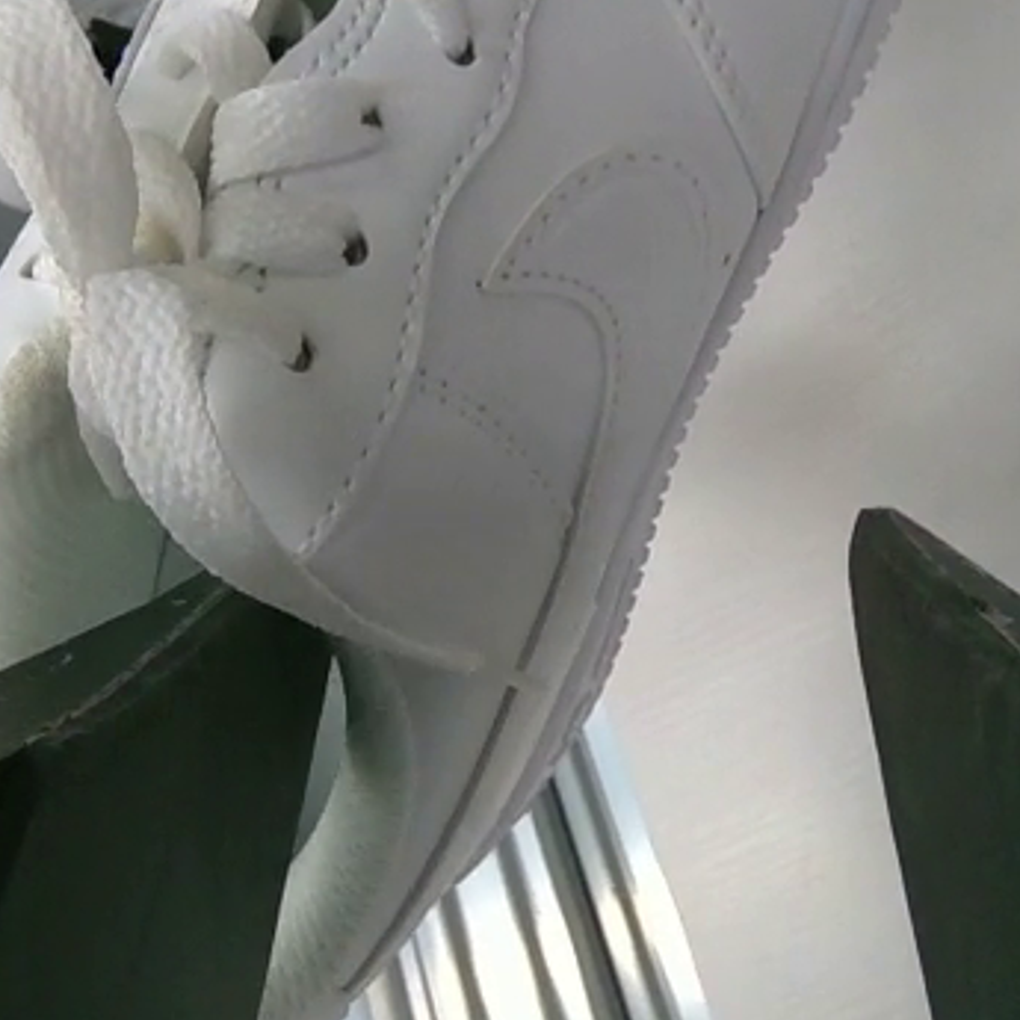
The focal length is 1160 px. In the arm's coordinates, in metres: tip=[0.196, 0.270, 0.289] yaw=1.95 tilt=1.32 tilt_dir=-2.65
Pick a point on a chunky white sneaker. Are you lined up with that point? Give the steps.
Chunky white sneaker: at (382, 276)
Going straight down, the gripper lands at: (594, 530)
Error right in the image ≈ -0.002 m
Error up in the image ≈ 0.013 m
Image right, in the arm's axes = (cos(yaw), sin(yaw)) = (cos(1.95), sin(1.95)) = (-0.370, 0.929)
Image up, in the arm's axes = (-sin(yaw), cos(yaw)) = (-0.929, -0.370)
Move = error right × image right + error up × image up = -0.002 × (-0.370, 0.929) + 0.013 × (-0.929, -0.370) = (-0.011, -0.007) m
New position = tip + move = (0.196, 0.270) + (-0.011, -0.007) = (0.185, 0.263) m
Length of the move = √((-0.011)² + (-0.007)²) = 0.013 m
Lined up (within 0.02 m)? 0.013 < 0.02, so yes
